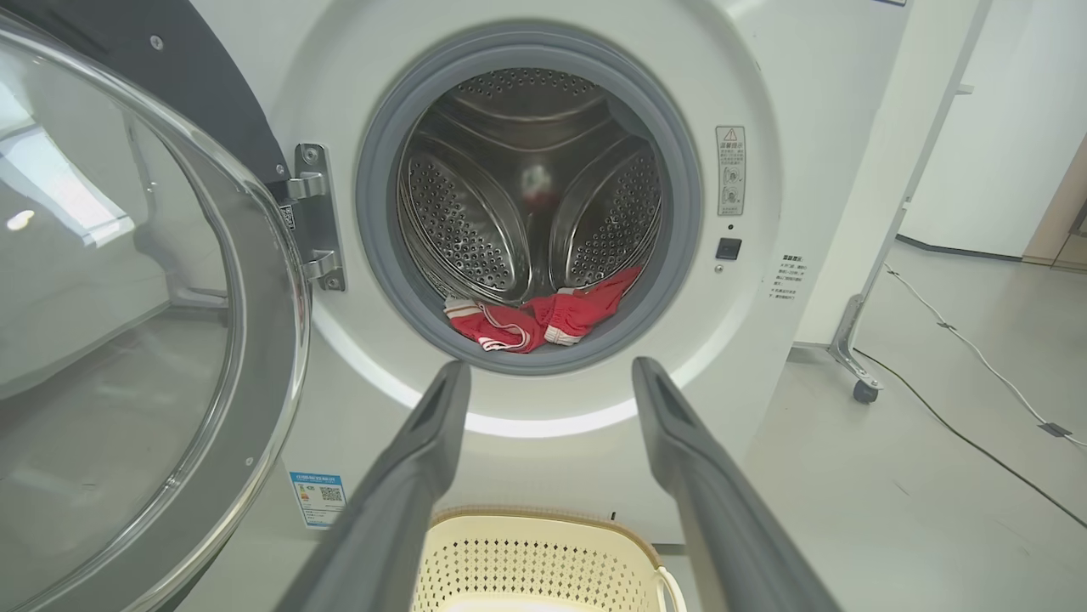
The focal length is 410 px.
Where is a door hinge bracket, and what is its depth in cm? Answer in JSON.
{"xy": [303, 192], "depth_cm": 37.6}
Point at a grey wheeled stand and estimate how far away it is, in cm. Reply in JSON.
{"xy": [866, 389], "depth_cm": 102.9}
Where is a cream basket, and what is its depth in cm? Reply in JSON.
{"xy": [511, 559], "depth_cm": 52.5}
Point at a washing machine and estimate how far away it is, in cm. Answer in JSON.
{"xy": [334, 164], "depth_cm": 38.4}
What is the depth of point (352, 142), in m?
0.38
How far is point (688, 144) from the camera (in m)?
0.37
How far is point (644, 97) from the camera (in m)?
0.35
